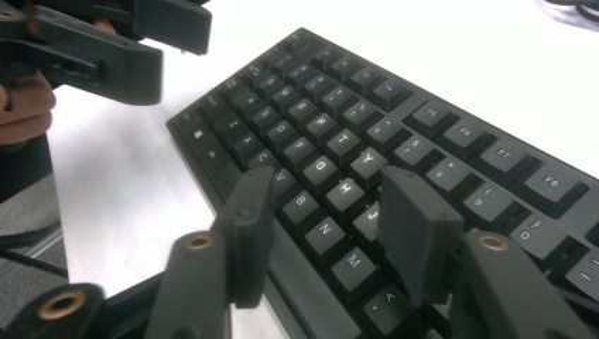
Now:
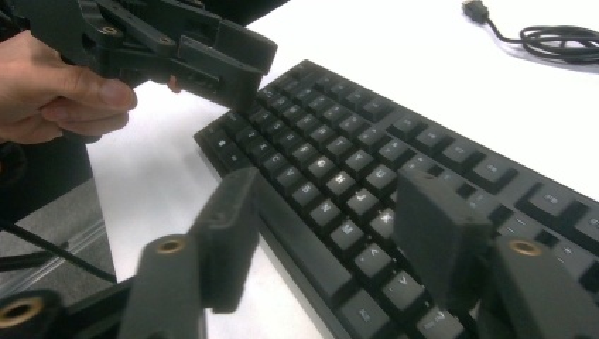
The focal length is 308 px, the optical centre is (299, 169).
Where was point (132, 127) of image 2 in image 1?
[98, 112]
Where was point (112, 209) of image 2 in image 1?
[71, 212]
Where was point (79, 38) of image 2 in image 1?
out of view
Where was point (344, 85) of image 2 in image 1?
[348, 61]
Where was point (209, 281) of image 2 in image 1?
on the gripper
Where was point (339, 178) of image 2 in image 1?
[344, 188]
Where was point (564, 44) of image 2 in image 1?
out of view
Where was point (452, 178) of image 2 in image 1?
[496, 194]
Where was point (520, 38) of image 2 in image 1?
[572, 1]
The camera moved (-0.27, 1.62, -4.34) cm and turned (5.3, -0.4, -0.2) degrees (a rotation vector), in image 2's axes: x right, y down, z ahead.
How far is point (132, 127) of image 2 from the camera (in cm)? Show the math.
Same point in image 1: (98, 112)
Lens distortion: small
Corrected for the turn = (98, 112) rotated by (-5.3, 0.4, 0.2) degrees = (104, 141)
Shift in x = 104 - 132 = -28 px
Pixels from centre = 104 - 299 = -195 px
Depth = (focal length × move right - pixels from centre × move ahead) / shift = (308 × (-0.27) - (-195) × (-4.34)) / (-28) = (-83.16 - 846.3) / (-28) = -929.46 / (-28) = 33.2 cm
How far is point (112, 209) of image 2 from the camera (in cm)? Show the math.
Same point in image 1: (71, 212)
Lens distortion: small
Corrected for the turn = (71, 212) rotated by (-5.3, 0.4, 0.2) degrees = (70, 240)
Shift in x = 70 - 112 = -42 px
Pixels from centre = 70 - 299 = -229 px
Depth = (focal length × move right - pixels from centre × move ahead) / shift = (308 × (-0.27) - (-229) × (-4.34)) / (-42) = (-83.16 - 993.86) / (-42) = -1077.02 / (-42) = 25.6 cm
